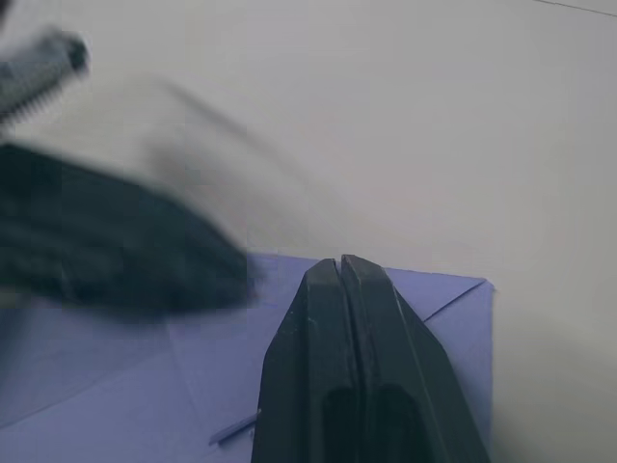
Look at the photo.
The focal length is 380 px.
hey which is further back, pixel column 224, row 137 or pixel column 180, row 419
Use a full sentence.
Between pixel column 224, row 137 and pixel column 180, row 419, the more distant from the lens is pixel column 224, row 137.
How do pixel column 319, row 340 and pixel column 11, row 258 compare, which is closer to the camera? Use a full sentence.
Of pixel column 319, row 340 and pixel column 11, row 258, the one in front from the camera's view is pixel column 319, row 340.
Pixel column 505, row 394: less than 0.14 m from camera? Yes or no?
Yes
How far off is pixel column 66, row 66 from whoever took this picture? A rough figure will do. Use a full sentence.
From the viewpoint of this photo, pixel column 66, row 66 is 0.11 m away.
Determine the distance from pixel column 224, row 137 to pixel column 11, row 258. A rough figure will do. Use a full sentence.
Between pixel column 224, row 137 and pixel column 11, row 258, the distance is 0.09 m.
